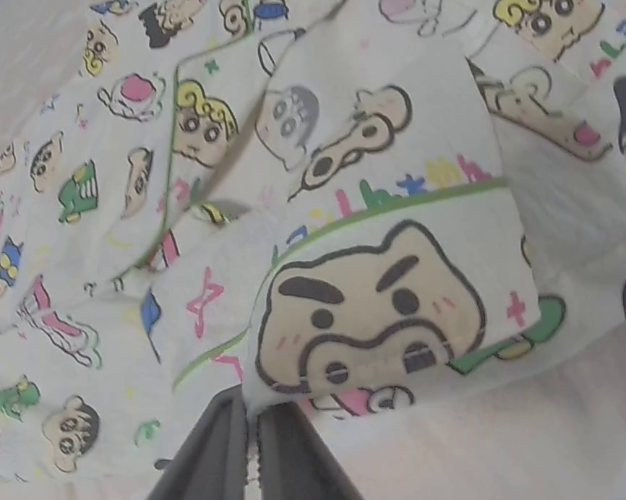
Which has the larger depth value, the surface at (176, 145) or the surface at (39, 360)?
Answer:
It's the surface at (39, 360).
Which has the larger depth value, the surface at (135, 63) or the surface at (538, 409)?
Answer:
It's the surface at (135, 63).
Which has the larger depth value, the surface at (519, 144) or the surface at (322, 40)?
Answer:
It's the surface at (322, 40).
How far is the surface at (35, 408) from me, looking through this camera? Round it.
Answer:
The surface at (35, 408) sits about 8 inches away.
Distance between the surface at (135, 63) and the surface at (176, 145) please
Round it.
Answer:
It comes to 5 inches.
